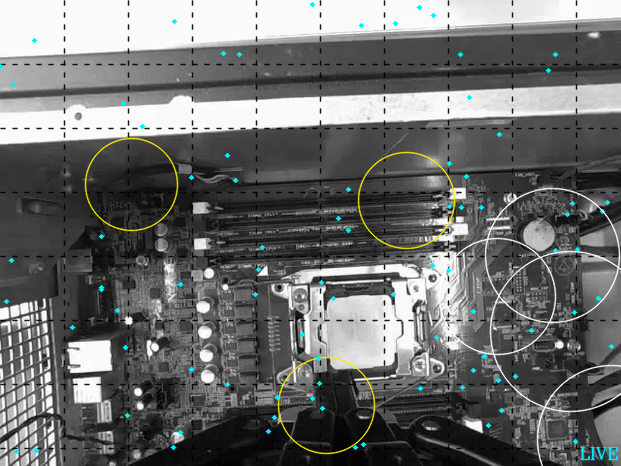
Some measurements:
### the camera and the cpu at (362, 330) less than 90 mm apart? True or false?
false

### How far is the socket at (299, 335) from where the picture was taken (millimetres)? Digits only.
232

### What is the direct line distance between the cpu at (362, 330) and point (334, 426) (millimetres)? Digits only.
129

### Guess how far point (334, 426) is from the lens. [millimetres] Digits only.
103

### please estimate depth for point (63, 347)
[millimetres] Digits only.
204

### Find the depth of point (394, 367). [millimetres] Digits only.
232

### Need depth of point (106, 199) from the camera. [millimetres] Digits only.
234

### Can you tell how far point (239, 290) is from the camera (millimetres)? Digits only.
229

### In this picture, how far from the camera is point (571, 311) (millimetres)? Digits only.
242

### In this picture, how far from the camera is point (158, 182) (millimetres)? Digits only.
210

